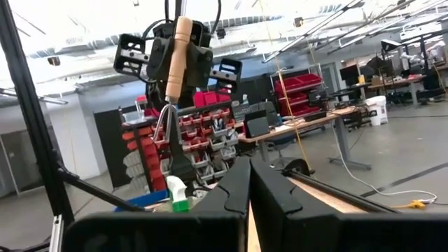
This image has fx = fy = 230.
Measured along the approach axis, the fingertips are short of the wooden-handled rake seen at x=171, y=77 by 174 mm.
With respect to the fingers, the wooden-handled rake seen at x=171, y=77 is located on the left.
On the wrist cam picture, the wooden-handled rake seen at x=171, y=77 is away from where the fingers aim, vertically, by 17 mm up.
